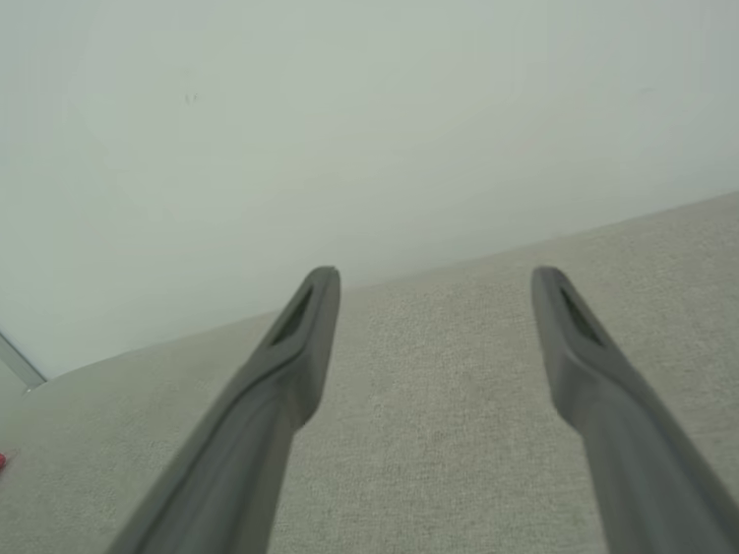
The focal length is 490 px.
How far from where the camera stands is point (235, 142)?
67.2 cm

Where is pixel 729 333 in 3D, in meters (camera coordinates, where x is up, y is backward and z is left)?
(-0.035, -0.269, -0.221)

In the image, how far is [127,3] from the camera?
1.995 ft

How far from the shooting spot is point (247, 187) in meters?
0.705

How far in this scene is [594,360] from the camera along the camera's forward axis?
0.076 meters

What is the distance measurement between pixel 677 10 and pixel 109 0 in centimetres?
67.7

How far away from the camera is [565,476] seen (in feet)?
0.797

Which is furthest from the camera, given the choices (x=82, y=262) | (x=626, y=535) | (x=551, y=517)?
(x=82, y=262)

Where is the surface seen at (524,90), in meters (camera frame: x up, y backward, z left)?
(0.226, -0.549, -0.186)

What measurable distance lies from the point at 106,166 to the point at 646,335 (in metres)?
0.747

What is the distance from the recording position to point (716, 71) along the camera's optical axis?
0.487m

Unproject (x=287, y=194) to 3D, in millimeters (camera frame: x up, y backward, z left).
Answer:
(119, -696, 115)

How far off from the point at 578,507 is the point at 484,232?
18.40 inches

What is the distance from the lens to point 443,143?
1.986 feet

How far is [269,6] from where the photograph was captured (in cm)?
57.0

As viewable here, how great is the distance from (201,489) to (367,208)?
625 mm

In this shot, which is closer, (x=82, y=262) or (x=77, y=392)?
(x=77, y=392)

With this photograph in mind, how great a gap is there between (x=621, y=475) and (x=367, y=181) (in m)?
0.616

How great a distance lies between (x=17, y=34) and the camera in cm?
66.5

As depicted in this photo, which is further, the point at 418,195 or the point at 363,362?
the point at 418,195

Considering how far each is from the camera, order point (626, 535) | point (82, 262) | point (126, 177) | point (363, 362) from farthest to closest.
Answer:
point (82, 262) → point (126, 177) → point (363, 362) → point (626, 535)

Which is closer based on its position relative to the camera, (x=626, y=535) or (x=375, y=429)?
(x=626, y=535)

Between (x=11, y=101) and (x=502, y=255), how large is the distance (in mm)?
728
